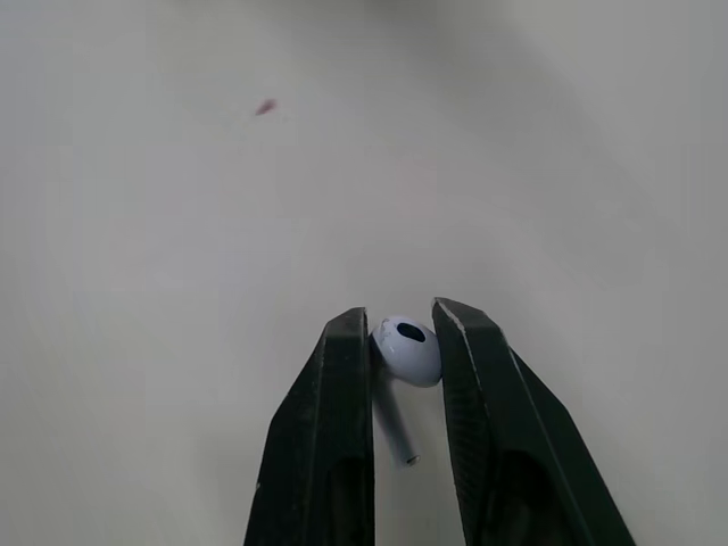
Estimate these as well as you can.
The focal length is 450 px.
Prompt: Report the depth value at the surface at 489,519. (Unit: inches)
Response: 2.6 in

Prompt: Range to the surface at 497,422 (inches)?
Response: 2.5 in

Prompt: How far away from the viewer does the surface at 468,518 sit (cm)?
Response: 7.1 cm

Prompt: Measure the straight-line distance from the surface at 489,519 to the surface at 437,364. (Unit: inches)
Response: 1.1 in

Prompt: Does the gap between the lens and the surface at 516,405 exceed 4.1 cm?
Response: yep

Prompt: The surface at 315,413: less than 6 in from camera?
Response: yep

